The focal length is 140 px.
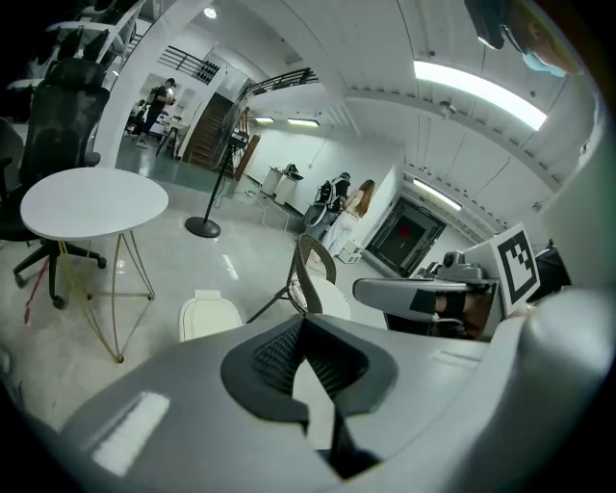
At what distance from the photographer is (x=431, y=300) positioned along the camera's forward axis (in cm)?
9.3

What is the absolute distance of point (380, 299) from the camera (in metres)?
0.116
